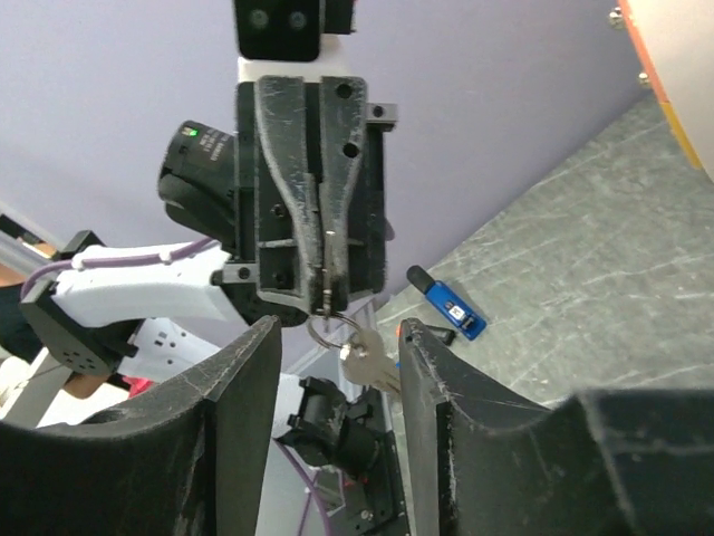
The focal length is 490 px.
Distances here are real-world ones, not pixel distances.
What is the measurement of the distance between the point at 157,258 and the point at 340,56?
0.246m

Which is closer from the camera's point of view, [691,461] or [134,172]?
[691,461]

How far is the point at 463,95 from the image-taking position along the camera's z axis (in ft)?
2.229

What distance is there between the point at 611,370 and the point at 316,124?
1.352 ft

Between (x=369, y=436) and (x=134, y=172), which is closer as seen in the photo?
(x=369, y=436)

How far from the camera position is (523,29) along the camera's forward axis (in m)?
0.637

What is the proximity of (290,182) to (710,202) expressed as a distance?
1.678 ft

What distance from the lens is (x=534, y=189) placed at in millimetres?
736

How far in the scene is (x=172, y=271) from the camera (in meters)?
0.390

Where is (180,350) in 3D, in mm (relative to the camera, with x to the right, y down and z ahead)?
(-187, 86, 511)

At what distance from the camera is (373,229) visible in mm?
231

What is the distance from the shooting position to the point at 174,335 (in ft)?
1.688

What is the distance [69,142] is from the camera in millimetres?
719

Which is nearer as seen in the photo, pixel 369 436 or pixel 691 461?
pixel 691 461

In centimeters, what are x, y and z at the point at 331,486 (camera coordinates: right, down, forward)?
(-3.5, 29.9, 66.4)

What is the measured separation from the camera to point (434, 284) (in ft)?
2.267

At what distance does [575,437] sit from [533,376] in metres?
0.548
